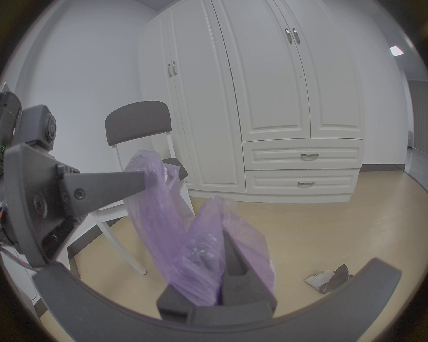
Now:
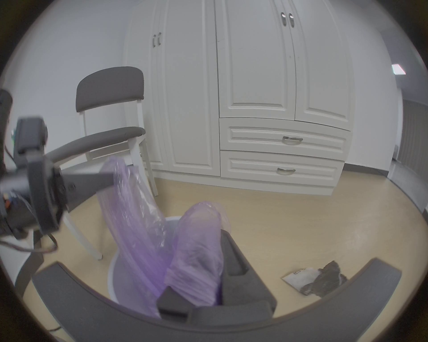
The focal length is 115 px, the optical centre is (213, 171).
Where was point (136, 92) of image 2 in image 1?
[164, 125]
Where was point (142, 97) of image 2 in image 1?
[170, 129]
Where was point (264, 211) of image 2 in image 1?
[287, 223]
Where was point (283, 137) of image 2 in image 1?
[301, 155]
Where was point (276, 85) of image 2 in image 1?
[291, 107]
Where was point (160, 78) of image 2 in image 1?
[182, 107]
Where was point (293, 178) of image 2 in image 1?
[313, 190]
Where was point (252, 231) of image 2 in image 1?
[278, 242]
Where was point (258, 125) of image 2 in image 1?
[278, 146]
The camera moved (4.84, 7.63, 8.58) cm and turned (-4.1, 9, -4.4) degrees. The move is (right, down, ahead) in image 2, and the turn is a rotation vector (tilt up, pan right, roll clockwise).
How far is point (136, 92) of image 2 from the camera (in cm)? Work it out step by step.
In image 1: (164, 125)
Lens distortion: too large to triangulate
Depth by eye: about 44.5 cm
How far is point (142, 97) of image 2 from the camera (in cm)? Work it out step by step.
In image 1: (170, 129)
Lens distortion: too large to triangulate
Depth by eye: about 47.9 cm
